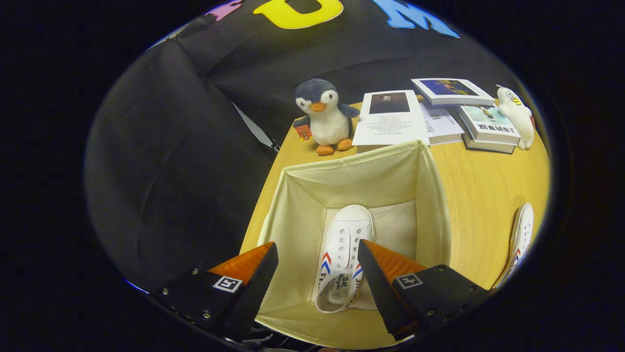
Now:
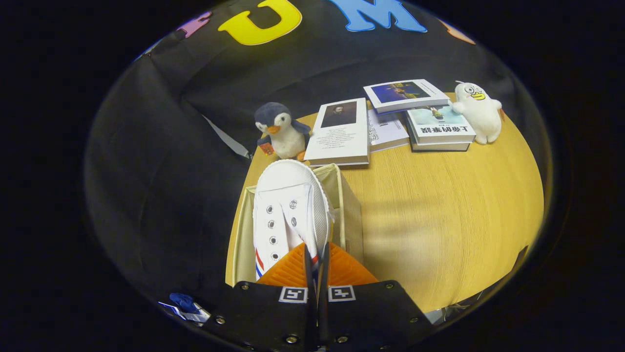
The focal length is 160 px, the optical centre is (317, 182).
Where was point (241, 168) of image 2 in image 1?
[266, 158]
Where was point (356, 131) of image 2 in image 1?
[412, 119]
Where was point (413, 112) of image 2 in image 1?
[466, 108]
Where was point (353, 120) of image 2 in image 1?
[406, 109]
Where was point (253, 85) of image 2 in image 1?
[288, 69]
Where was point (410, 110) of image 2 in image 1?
[463, 106]
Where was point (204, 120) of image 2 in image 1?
[230, 104]
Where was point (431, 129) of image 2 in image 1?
[487, 126]
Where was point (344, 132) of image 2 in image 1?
[399, 120]
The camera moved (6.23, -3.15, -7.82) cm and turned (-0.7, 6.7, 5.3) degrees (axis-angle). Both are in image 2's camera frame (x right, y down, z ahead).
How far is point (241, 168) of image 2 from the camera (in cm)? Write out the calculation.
Same point in image 1: (266, 158)
Lens distortion: small
With the camera's turn undone = (266, 158) rotated by (0.7, -6.7, -5.3) degrees = (242, 161)
Parallax in y = 161 − 168 = -7 px, too small to triangulate
Depth by eye ≈ 93.6 cm
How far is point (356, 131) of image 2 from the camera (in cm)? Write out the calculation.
Same point in image 1: (412, 119)
Lens distortion: too large to triangulate
Depth by eye ≈ 38.4 cm
